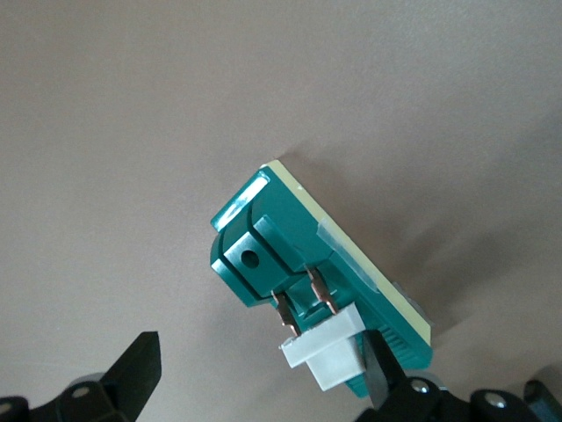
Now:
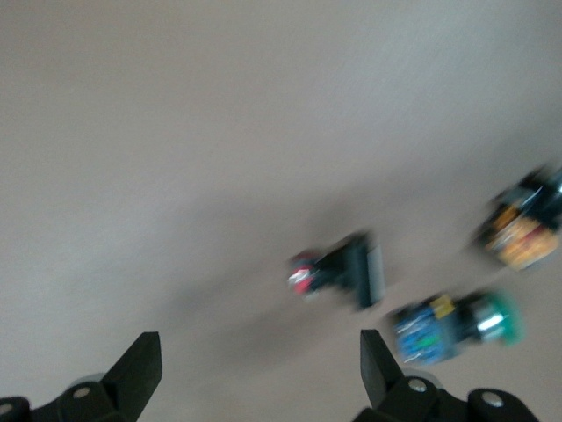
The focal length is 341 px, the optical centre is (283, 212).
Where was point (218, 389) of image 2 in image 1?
[200, 38]
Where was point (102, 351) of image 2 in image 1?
[54, 64]
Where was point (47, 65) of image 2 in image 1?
out of view
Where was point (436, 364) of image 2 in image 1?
out of view
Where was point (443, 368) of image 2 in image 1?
out of view
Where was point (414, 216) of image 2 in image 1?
out of view
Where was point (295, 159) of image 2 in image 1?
out of view
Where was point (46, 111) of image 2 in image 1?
out of view
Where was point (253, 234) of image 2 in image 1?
out of view
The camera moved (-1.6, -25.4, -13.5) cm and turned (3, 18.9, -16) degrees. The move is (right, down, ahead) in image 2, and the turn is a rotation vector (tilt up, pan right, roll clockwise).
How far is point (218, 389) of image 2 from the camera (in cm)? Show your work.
Same point in image 1: (200, 38)
Lens distortion: small
With the camera's turn undone = (200, 38) rotated by (-3, -18.9, 16) degrees = (129, 7)
Parallax in y = 7 - 389 = -382 px
Pixels from centre = 7 - 212 = -205 px
Depth = (focal length * move down - pixels from centre * move ahead) / parallax = (341 * (-25.4) - (-205) * (-13.5)) / (-382) = (-8661.4 - 2767.5) / (-382) = -11428.9 / (-382) = 29.9 cm
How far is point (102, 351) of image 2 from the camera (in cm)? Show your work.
Same point in image 1: (54, 64)
Lens distortion: small
With the camera's turn undone = (54, 64) rotated by (-3, -18.9, 16) degrees = (-78, -51)
Parallax in y = -51 - 351 = -402 px
Pixels from centre = -51 - 212 = -263 px
Depth = (focal length * move down - pixels from centre * move ahead) / parallax = (341 * (-25.4) - (-263) * (-13.5)) / (-402) = (-8661.4 - 3550.5) / (-402) = -12211.9 / (-402) = 30.4 cm
